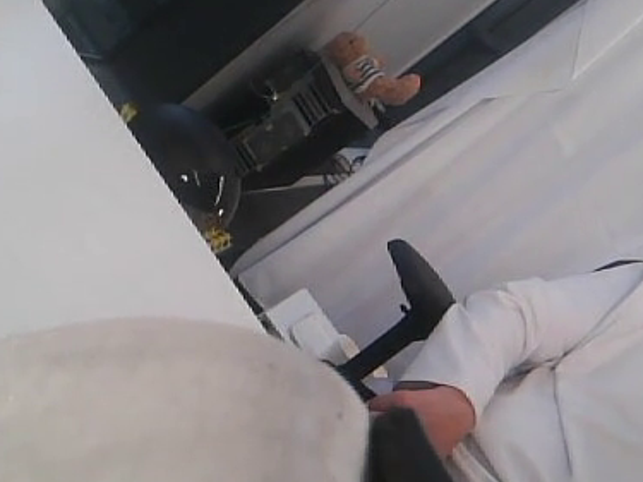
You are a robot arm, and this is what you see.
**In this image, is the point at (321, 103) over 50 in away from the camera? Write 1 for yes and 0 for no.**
1

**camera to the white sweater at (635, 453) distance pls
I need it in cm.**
88.7 cm

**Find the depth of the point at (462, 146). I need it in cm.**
198.4 cm

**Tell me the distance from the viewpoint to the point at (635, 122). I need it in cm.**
188.9 cm

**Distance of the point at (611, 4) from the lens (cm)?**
188.6 cm

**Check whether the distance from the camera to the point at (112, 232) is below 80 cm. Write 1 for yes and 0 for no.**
1

